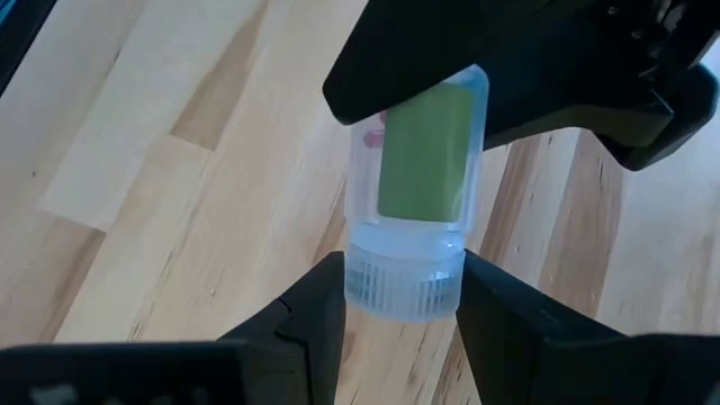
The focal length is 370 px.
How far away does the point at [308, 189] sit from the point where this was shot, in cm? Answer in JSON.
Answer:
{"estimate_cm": 23.0}
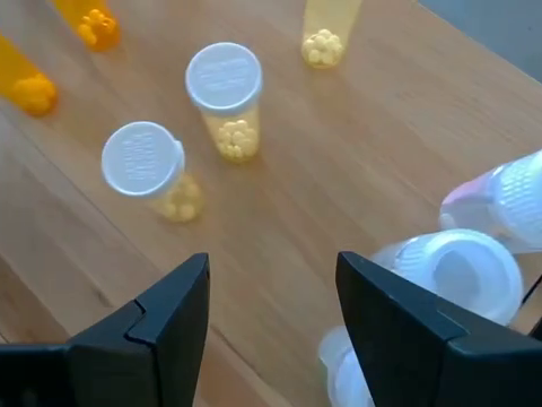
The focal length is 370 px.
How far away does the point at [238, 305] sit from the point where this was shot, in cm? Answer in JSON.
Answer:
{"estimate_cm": 16.5}
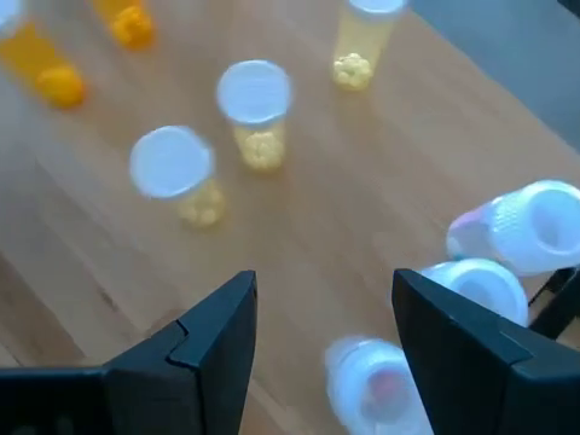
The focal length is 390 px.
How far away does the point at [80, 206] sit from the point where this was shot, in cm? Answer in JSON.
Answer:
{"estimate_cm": 34.3}
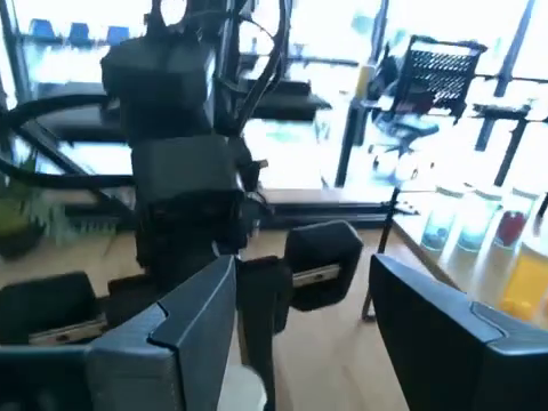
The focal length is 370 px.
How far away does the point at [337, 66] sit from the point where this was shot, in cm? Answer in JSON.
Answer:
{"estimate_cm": 333.5}
